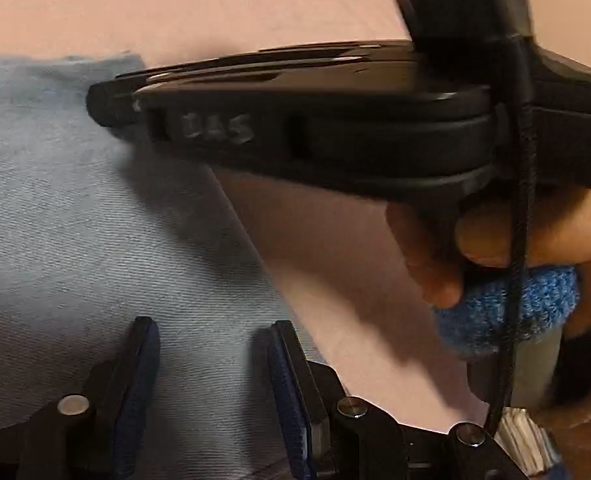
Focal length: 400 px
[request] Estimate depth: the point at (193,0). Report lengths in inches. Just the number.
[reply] 7.5
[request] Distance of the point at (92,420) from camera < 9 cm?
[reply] yes
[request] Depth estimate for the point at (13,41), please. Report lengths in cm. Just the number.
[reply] 11.9
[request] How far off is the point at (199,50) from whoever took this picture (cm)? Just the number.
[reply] 17.4
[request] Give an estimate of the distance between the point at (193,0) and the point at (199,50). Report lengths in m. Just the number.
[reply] 0.045
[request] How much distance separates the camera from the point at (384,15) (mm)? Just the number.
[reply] 330
